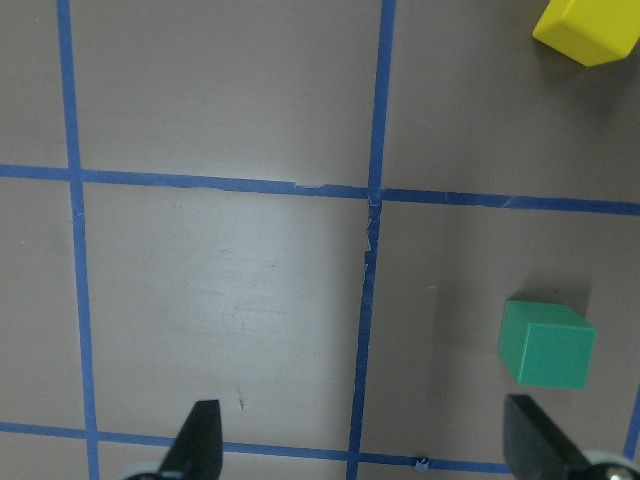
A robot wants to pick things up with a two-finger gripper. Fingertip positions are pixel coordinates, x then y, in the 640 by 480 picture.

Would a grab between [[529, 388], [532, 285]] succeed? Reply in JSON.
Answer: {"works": true}

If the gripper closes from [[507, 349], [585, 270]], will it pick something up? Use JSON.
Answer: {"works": false, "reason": "finger_hits_object"}

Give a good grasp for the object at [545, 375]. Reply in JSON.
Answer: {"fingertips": [[496, 371], [583, 305]]}

